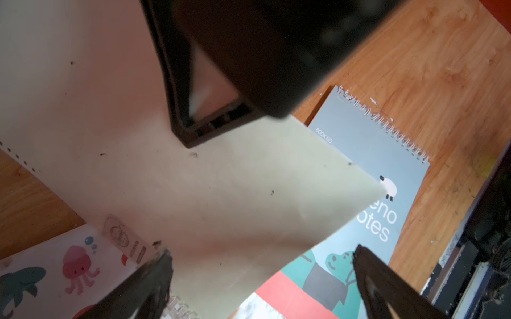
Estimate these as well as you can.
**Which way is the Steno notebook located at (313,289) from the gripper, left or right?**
right

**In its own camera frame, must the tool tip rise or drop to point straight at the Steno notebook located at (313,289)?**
down

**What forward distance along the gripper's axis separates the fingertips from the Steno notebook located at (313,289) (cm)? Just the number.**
4.3

